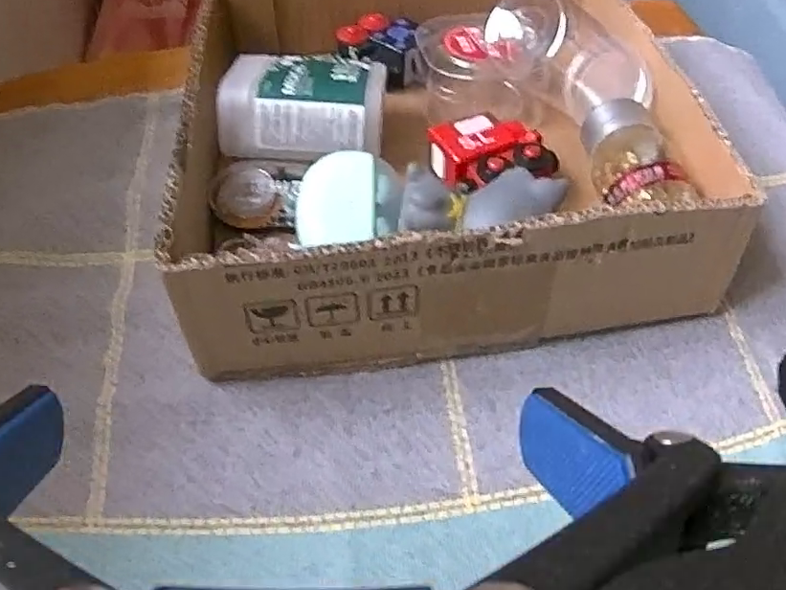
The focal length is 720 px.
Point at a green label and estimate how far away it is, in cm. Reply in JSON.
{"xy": [301, 103], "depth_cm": 34.8}
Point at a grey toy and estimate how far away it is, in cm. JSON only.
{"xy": [482, 198], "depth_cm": 30.1}
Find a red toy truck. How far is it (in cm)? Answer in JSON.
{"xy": [485, 152], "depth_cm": 33.2}
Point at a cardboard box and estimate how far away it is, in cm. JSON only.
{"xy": [454, 299], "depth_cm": 27.8}
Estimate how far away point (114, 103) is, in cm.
47.0
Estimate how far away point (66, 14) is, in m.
0.865
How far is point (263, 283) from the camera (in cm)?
26.5
